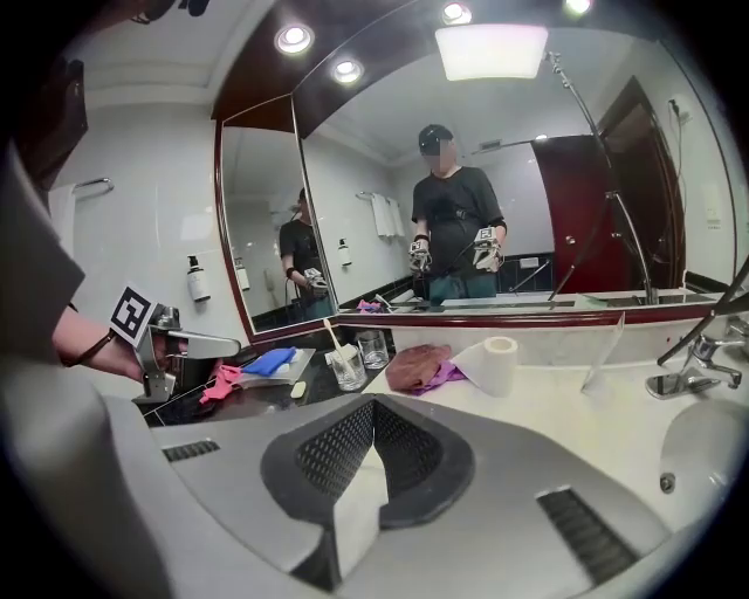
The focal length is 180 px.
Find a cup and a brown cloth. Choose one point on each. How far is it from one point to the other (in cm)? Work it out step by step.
Cup: pixel (346, 384), depth ≈ 41.9 cm
Brown cloth: pixel (414, 366), depth ≈ 39.8 cm
Gap across the image ≈ 17.3 cm
Depth gap = 41.9 - 39.8 = 2.1 cm
Total distance = √(gap across the image² + depth gap²) = √(17.3² + 2.1²) = 17.4 cm
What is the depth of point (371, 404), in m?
0.10
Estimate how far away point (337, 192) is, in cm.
107.3
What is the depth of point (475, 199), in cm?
80.2
